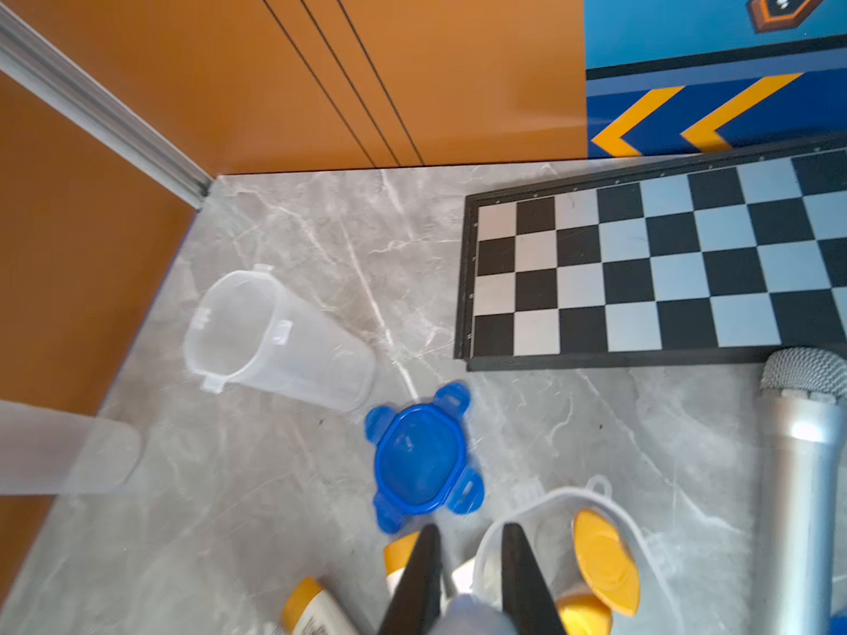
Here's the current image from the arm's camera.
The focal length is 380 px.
**Check whether the width of the yellow cap at (604, 560) is under 1 centimetre.**
no

**Between the yellow cap at (604, 560) and the blue lid at (424, 476), which is at greater depth?**
the blue lid

**How far into the scene is the microphone at (807, 408), counting from the camera? No need to be exact. Say it as you would aloud.**
twenty-three centimetres

**What's the depth of the chessboard at (725, 256) in this frame? No need to be exact. Say it as you would aloud.**
twenty-eight centimetres

